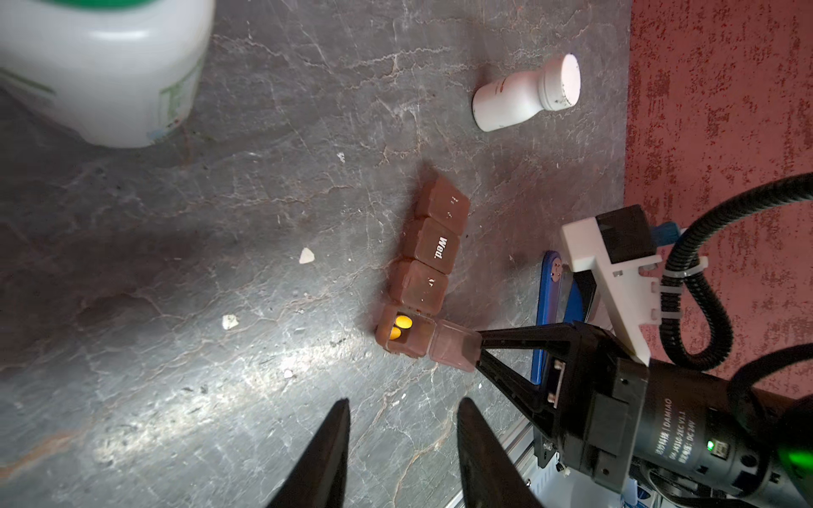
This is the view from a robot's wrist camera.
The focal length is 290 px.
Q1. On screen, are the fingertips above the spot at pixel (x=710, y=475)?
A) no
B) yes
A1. B) yes

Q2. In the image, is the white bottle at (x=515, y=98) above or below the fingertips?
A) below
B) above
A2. B) above

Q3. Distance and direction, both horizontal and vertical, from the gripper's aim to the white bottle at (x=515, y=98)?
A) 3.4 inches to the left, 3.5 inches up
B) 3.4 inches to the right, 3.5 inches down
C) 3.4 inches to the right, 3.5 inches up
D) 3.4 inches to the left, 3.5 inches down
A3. C) 3.4 inches to the right, 3.5 inches up

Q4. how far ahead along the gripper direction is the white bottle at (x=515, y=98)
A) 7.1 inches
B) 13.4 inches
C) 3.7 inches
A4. A) 7.1 inches

